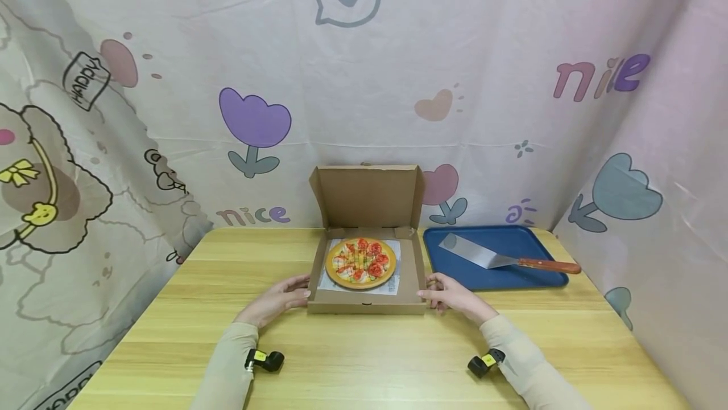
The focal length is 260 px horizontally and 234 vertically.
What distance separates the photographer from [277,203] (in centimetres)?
71.4

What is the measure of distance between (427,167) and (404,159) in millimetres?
65

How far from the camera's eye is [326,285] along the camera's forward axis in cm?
61.0

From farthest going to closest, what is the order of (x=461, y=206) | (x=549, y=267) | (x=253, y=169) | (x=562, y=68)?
1. (x=461, y=206)
2. (x=253, y=169)
3. (x=549, y=267)
4. (x=562, y=68)

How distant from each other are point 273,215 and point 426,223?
43.9cm

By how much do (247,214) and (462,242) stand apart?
64.3 cm

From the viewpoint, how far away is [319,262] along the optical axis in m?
0.633

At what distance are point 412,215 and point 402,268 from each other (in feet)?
0.538

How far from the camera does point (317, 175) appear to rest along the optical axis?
0.613m

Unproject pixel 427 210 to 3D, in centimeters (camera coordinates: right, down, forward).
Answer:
(15.7, 1.9, 73.3)

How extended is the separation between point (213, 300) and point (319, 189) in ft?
1.176

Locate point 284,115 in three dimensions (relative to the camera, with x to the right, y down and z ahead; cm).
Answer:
(-17.8, -20.4, 54.5)

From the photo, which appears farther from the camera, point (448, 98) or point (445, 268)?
point (445, 268)

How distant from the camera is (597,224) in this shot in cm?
59.3

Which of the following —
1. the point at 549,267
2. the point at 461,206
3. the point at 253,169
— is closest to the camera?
the point at 549,267

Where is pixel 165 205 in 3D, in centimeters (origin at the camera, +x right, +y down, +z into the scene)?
(-51.8, 0.3, 66.4)

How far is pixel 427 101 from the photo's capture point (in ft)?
1.737

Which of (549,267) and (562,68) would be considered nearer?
(562,68)

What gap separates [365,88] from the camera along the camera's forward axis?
50.5 centimetres

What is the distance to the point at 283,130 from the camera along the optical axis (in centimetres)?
56.6

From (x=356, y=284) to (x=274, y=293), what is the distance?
178 mm

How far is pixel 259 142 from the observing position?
58.3 cm
